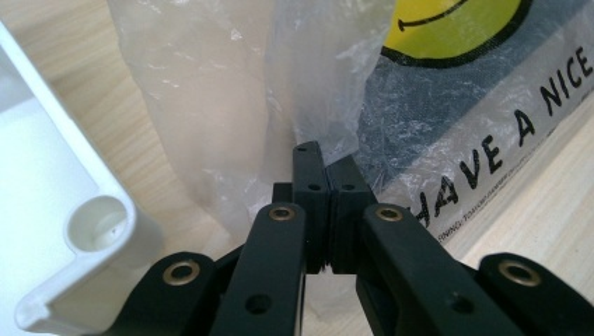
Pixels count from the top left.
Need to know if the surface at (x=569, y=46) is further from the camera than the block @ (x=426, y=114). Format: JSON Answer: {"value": true}
